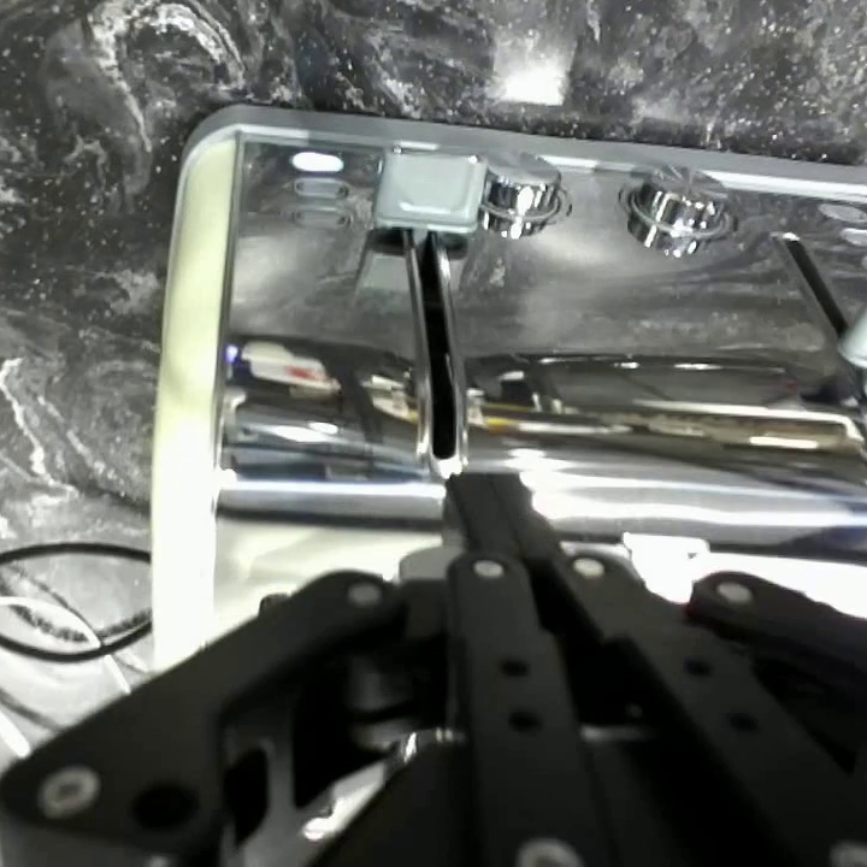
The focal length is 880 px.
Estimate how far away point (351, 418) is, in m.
0.223
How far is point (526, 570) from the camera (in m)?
0.133
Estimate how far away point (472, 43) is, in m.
0.309
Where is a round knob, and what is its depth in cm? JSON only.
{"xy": [522, 194], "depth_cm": 28.0}
